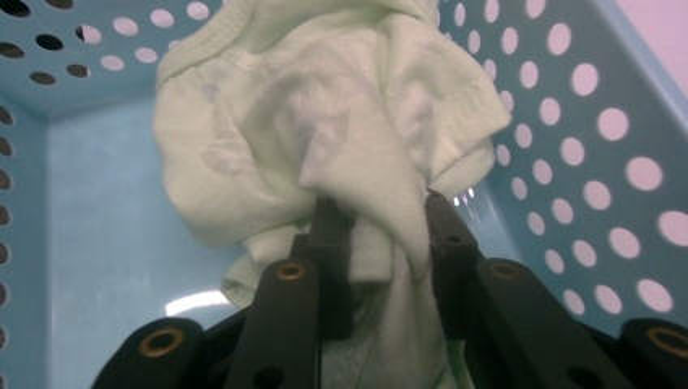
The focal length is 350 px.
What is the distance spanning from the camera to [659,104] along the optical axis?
0.08 m

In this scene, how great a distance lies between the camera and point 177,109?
3.89 inches

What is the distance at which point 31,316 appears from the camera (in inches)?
5.20

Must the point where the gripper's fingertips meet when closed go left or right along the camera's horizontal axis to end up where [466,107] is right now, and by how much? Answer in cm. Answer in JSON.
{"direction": "right", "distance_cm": 2.5}

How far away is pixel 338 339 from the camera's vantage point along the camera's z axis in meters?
0.08

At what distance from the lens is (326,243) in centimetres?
7.6

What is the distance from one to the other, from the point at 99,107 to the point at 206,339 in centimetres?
15.9

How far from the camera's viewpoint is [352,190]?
79 mm

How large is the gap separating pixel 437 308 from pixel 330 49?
69 mm

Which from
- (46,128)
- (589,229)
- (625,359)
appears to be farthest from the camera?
(46,128)

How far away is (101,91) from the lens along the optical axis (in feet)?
0.54

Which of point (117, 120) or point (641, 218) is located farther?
point (117, 120)

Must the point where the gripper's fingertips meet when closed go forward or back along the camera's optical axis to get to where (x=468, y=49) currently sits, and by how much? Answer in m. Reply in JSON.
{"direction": "forward", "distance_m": 0.034}

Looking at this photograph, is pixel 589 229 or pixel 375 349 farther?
pixel 589 229

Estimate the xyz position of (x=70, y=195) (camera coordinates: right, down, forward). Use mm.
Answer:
(-122, 0, 156)

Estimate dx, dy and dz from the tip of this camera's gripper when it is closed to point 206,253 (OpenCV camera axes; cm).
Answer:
(-6.8, 1.8, 3.6)

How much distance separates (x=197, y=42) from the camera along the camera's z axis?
10.7 cm

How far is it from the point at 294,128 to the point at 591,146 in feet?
0.28

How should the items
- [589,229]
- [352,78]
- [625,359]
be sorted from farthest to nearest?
[589,229] → [352,78] → [625,359]

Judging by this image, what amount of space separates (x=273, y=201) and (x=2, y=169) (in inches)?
4.90

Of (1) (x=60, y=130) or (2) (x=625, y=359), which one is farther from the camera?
(1) (x=60, y=130)

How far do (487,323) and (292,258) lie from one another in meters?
0.04

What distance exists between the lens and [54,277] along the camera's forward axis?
144 millimetres

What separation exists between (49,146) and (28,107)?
0.02m

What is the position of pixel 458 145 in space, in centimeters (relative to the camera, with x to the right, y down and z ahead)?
(3.3, -1.5, 10.2)

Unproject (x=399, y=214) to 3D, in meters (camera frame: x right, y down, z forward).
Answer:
(0.012, 0.004, 0.079)

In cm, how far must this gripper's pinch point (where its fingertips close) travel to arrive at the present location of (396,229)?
3.5
